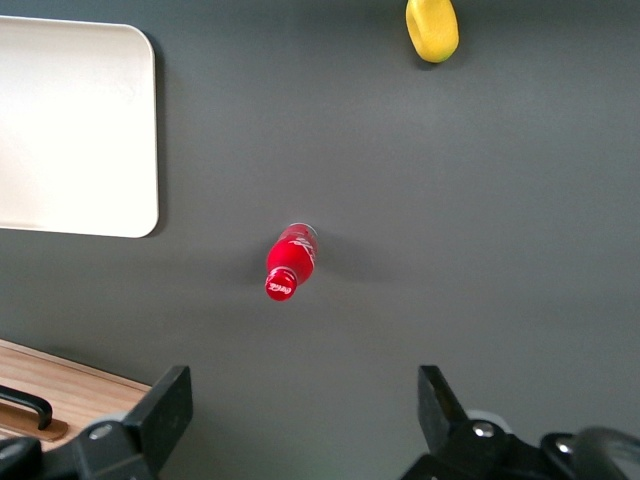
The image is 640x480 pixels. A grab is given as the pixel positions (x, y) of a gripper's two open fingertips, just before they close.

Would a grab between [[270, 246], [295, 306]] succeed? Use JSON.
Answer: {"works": true}

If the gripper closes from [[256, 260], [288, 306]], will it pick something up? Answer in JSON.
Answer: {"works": true}

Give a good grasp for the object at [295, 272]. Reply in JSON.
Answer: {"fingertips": [[260, 257], [313, 285]]}

